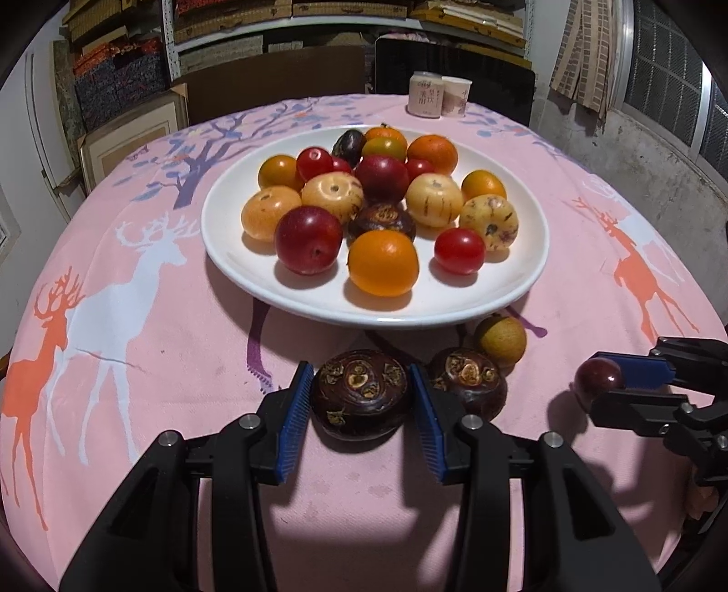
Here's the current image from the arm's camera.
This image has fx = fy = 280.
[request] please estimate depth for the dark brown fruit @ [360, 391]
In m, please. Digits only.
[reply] 0.101
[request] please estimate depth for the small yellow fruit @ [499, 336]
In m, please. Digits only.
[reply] 0.125
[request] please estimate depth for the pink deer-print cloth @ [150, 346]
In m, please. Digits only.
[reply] 0.135
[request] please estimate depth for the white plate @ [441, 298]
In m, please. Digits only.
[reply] 0.156
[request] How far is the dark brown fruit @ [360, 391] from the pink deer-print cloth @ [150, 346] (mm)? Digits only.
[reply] 134
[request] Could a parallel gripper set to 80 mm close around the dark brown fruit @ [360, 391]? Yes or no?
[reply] Yes
